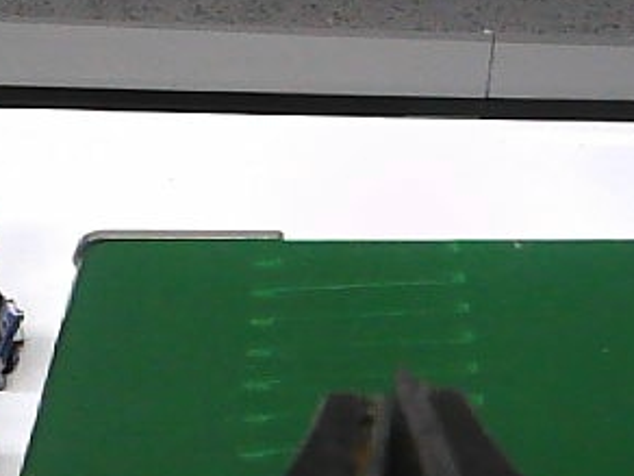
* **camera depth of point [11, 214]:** 53.9cm.
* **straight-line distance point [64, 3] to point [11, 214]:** 11.5cm.
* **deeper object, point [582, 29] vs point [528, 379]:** Point [582, 29].
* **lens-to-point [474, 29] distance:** 55.9cm.
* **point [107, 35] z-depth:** 58.0cm.
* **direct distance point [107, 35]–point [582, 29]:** 25.4cm.
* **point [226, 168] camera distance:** 56.6cm.
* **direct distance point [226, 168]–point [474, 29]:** 15.1cm.
